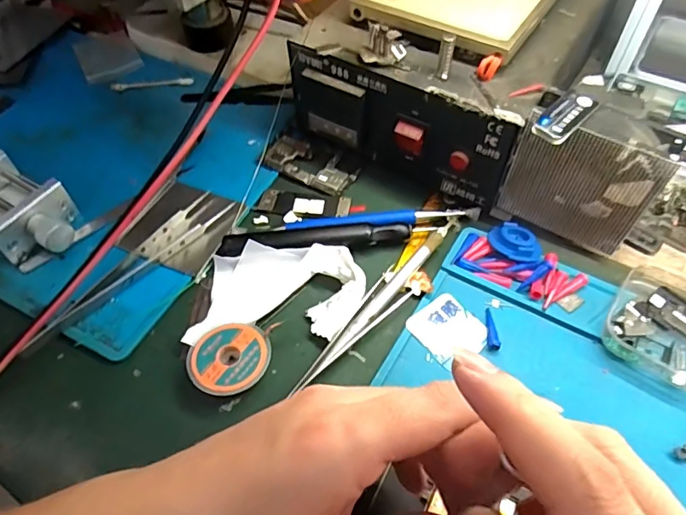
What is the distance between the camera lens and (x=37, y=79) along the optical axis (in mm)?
433

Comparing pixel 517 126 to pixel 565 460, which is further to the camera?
pixel 517 126

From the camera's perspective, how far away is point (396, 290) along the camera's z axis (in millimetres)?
307

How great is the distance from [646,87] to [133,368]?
1.486 ft

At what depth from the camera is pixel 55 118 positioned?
405 millimetres

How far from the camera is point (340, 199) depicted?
13.88 inches

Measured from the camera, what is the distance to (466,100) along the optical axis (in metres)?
0.287

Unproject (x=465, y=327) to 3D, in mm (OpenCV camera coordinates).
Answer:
(73, 42, 295)

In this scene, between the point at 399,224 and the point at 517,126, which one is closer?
the point at 517,126

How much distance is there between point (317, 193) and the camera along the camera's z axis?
362 millimetres

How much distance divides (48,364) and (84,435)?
0.164ft

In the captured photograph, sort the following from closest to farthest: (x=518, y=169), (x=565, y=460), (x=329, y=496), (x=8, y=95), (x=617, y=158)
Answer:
(x=565, y=460) < (x=329, y=496) < (x=617, y=158) < (x=518, y=169) < (x=8, y=95)

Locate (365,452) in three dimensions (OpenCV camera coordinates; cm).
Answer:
(0.7, 6.3, 16.0)

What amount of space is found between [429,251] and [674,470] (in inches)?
6.72

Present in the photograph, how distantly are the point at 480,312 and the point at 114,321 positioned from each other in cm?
22.1

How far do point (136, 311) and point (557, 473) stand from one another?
25.8 cm

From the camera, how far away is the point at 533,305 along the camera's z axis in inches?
11.79

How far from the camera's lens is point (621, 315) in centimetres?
29.1

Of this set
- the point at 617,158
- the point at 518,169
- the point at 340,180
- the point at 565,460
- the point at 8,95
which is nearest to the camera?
the point at 565,460

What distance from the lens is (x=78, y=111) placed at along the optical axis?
40.8 centimetres

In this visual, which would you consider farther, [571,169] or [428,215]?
[428,215]

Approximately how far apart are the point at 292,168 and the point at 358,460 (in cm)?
25.4

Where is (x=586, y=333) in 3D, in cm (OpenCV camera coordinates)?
(14.2, 4.4, 28.9)
